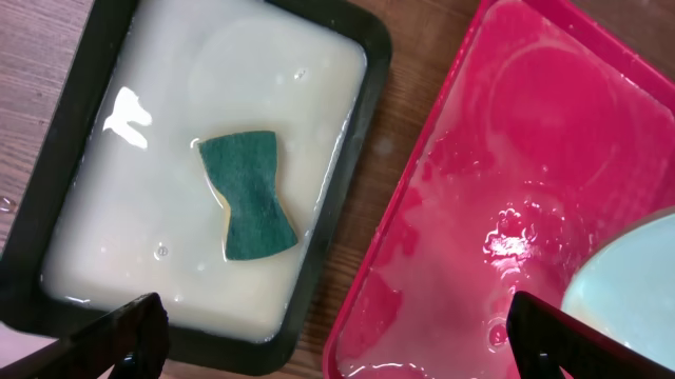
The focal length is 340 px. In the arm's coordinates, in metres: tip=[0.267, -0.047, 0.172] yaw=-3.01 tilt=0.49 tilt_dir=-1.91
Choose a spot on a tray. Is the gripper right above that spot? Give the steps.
Tray: at (36, 315)
Where the gripper would land: (283, 227)
Offset right in the picture ≈ -0.165 m
Offset up in the picture ≈ -0.056 m
Picture right, in the arm's axes = (cos(yaw), sin(yaw)) = (cos(-3.01), sin(-3.01)) = (-0.991, -0.131)
Picture up, in the arm's axes = (-sin(yaw), cos(yaw)) = (0.131, -0.991)
Move = offset right * picture right + offset up * picture up = -0.165 * (-0.991, -0.131) + (-0.056) * (0.131, -0.991) = (0.156, 0.077) m
Target = tip + move = (0.267, -0.047) + (0.156, 0.077) = (0.423, 0.030) m
Length of the move = sqrt(0.156^2 + 0.077^2) = 0.174 m
Lined up (within 0.02 m)? 0.174 >= 0.02, so no
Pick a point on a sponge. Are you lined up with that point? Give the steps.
Sponge: at (237, 154)
Where the gripper would land: (283, 227)
Offset right in the picture ≈ -0.035 m
Offset up in the picture ≈ 0.056 m
Picture right, in the arm's axes = (cos(yaw), sin(yaw)) = (cos(-3.01), sin(-3.01)) = (-0.991, -0.131)
Picture up, in the arm's axes = (-sin(yaw), cos(yaw)) = (0.131, -0.991)
Move = offset right * picture right + offset up * picture up = -0.035 * (-0.991, -0.131) + 0.056 * (0.131, -0.991) = (0.042, -0.051) m
Target = tip + move = (0.267, -0.047) + (0.042, -0.051) = (0.309, -0.098) m
Length of the move = sqrt(0.042^2 + (-0.051)^2) = 0.066 m
Lined up (within 0.02 m)? 0.066 >= 0.02, so no
